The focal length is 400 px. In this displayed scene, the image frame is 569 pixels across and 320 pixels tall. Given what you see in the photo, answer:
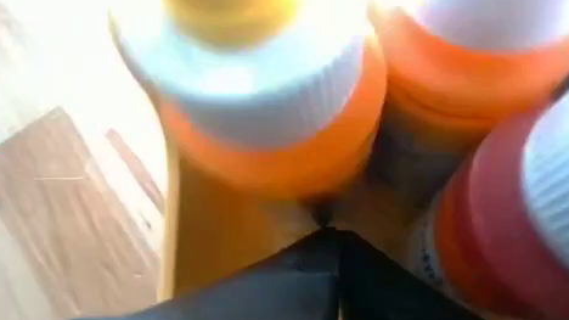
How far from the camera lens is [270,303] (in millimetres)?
60

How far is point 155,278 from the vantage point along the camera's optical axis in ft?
0.422

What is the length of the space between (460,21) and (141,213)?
4.49 inches

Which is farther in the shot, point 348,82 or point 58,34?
point 58,34

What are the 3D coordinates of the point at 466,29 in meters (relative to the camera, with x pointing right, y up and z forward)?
(0.031, 0.022, 0.066)

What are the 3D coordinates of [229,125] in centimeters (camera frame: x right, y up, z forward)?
(-0.9, 0.5, 6.4)

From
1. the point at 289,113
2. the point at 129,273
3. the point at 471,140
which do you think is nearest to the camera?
the point at 289,113

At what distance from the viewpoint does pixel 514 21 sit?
0.062m

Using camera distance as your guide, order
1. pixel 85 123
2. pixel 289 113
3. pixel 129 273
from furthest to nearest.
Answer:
pixel 85 123
pixel 129 273
pixel 289 113

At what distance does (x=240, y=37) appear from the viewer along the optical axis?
5.5 centimetres

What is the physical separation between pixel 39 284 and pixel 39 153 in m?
0.047

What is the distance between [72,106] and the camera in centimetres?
15.4

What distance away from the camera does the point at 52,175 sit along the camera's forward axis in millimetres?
144

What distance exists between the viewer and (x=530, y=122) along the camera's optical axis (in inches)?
2.52

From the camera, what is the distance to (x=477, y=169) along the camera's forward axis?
0.224 feet

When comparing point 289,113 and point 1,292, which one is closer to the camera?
point 289,113

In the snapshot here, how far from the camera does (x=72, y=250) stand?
134mm

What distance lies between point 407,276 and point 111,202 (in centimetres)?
10.7

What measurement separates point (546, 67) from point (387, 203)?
6.5 cm

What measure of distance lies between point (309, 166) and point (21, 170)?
0.406 ft

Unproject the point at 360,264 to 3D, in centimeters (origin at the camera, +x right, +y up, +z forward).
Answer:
(1.6, -2.2, 8.1)

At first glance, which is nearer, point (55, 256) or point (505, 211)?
point (505, 211)

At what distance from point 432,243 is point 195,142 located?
0.054 meters
